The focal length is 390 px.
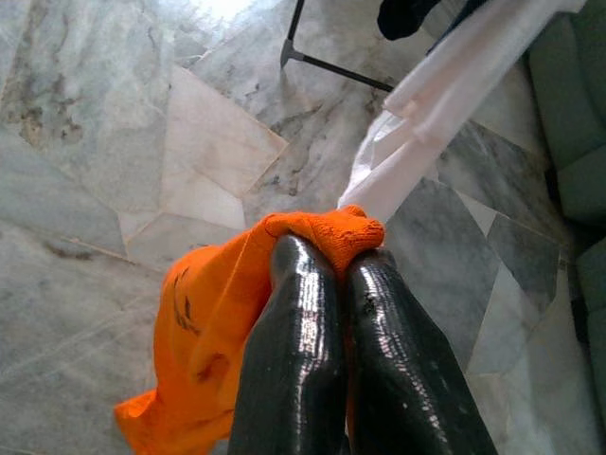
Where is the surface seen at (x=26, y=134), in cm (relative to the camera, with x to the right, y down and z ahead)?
(-52.2, -17.5, 71.5)

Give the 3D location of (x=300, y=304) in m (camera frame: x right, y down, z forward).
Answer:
(-0.001, 0.013, 0.065)

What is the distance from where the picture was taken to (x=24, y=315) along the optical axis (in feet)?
1.996

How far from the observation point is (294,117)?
0.948 metres

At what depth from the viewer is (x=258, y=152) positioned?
2.869 ft

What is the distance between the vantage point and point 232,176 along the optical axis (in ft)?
2.719

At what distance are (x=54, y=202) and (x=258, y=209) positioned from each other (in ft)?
1.225

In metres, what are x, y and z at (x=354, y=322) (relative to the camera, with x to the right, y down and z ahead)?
(0.008, 0.017, 0.067)

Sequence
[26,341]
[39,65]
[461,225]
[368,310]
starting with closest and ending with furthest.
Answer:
[368,310]
[26,341]
[39,65]
[461,225]

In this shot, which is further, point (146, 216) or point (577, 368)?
point (577, 368)

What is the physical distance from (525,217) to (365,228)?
1.155 metres

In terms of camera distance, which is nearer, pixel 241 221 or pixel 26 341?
pixel 26 341

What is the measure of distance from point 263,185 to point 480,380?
2.095 feet

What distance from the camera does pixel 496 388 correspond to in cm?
84.0

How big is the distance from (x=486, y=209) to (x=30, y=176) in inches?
40.93

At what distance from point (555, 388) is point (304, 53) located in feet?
3.424

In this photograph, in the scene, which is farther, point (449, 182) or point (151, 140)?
point (449, 182)

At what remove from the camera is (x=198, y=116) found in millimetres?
860

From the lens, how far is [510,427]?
0.816 m

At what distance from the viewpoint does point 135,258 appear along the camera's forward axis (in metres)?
0.696

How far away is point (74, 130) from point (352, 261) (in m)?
0.839

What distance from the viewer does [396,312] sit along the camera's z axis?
6.4cm

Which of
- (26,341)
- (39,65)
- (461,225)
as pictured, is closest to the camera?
(26,341)
